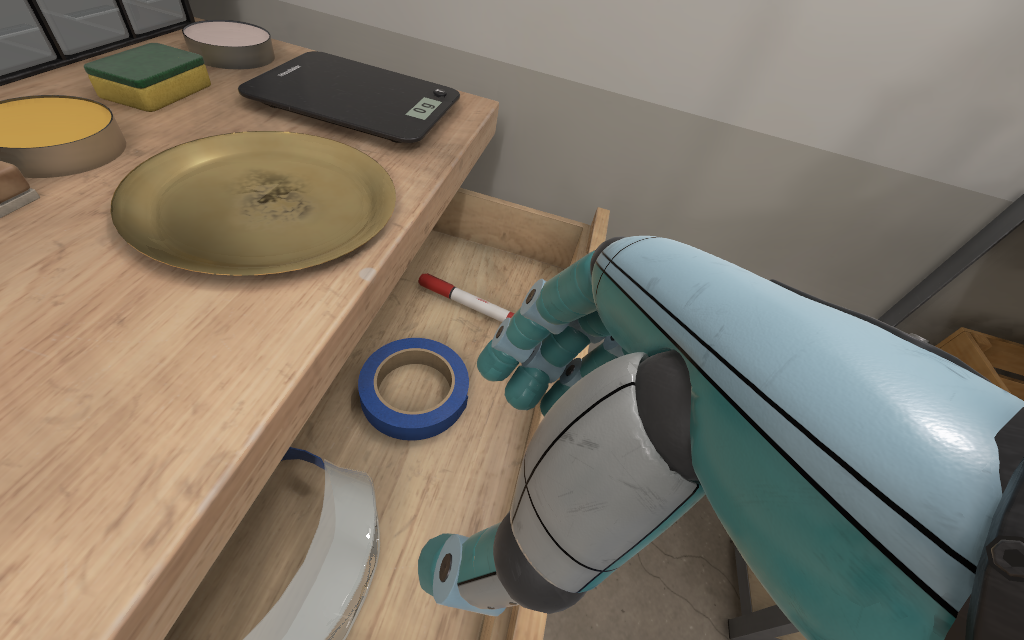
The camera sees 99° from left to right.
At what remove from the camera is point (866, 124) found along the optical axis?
0.638m

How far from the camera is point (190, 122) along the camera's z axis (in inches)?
18.25

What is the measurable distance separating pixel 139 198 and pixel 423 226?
0.234 metres

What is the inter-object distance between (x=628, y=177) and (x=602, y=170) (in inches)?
1.87

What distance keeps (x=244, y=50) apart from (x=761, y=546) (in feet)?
2.369

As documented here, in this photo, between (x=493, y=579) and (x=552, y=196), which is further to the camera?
(x=552, y=196)

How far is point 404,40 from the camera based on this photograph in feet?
2.318

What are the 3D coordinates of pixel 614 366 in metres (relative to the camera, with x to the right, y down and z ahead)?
(0.022, 0.010, 0.094)

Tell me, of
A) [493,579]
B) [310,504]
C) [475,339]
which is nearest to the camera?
[493,579]

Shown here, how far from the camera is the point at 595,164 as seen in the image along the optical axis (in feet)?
2.539

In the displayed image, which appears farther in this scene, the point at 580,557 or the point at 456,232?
the point at 456,232

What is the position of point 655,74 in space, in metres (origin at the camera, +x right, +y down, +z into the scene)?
(0.215, -0.367, 0.657)

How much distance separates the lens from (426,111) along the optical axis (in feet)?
1.752

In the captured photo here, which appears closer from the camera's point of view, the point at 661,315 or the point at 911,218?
the point at 661,315

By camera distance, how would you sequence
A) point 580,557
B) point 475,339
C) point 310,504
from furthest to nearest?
1. point 475,339
2. point 310,504
3. point 580,557

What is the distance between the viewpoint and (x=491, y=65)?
0.702 meters

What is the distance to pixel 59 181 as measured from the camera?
1.213 ft

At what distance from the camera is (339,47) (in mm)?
738

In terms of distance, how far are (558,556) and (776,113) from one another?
2.518ft

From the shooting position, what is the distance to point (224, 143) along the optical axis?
1.414 feet

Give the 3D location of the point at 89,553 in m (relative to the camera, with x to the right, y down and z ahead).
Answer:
(-0.198, 0.109, 0.205)

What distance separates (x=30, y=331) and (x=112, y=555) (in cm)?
16.8

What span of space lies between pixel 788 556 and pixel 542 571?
5.8 cm
